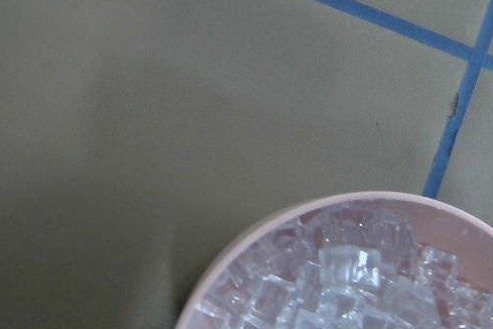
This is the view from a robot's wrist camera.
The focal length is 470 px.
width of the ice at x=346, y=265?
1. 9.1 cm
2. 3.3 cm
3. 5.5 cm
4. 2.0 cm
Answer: 4
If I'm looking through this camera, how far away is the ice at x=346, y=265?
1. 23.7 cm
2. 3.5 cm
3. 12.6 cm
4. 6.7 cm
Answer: 1
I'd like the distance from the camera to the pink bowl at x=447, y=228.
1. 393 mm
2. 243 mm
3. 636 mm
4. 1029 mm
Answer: 2
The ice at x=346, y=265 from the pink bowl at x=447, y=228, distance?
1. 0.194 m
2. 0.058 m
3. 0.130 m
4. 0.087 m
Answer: 2
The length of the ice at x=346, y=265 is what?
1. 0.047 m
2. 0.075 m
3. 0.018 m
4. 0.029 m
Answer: 4
